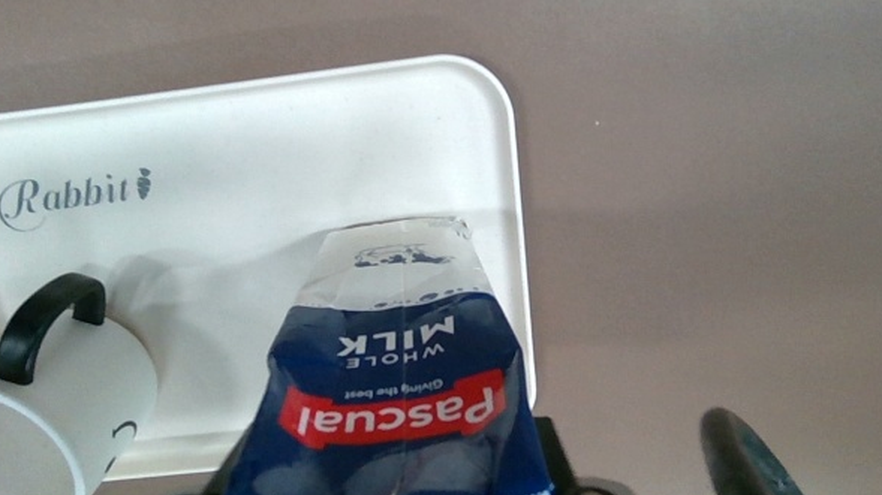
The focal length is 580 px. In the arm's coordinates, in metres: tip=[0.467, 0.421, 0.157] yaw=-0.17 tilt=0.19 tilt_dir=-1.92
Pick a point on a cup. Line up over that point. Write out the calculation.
Cup: pixel (41, 437)
Spot straight below the gripper: (426, 251)
Offset right in the picture ≈ -0.165 m
Offset up in the picture ≈ -0.053 m
Picture right, in the arm's axes = (cos(yaw), sin(yaw)) = (cos(-0.17), sin(-0.17)) = (0.986, -0.169)
Picture up, in the arm's axes = (-sin(yaw), cos(yaw)) = (0.169, 0.986)
Move = offset right × picture right + offset up × picture up = -0.165 × (0.986, -0.169) + (-0.053) × (0.169, 0.986) = (-0.172, -0.024) m
Target = tip + move = (0.467, 0.421) + (-0.172, -0.024) = (0.295, 0.397) m
Distance to move = √((-0.172)² + (-0.024)²) = 0.174 m
Lined up before the move (within 0.02 m)? 0.174 ≥ 0.02, so no
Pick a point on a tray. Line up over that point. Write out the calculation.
Tray: pixel (193, 198)
Spot straight below the gripper: (426, 251)
Offset right in the picture ≈ -0.122 m
Offset up in the picture ≈ 0.032 m
Picture right, in the arm's axes = (cos(yaw), sin(yaw)) = (cos(-0.17), sin(-0.17)) = (0.986, -0.169)
Picture up, in the arm's axes = (-sin(yaw), cos(yaw)) = (0.169, 0.986)
Move = offset right × picture right + offset up × picture up = -0.122 × (0.986, -0.169) + 0.032 × (0.169, 0.986) = (-0.115, 0.052) m
Target = tip + move = (0.467, 0.421) + (-0.115, 0.052) = (0.352, 0.473) m
Distance to move = √((-0.115)² + 0.052²) = 0.126 m
Lined up before the move (within 0.02 m)? 0.126 ≥ 0.02, so no
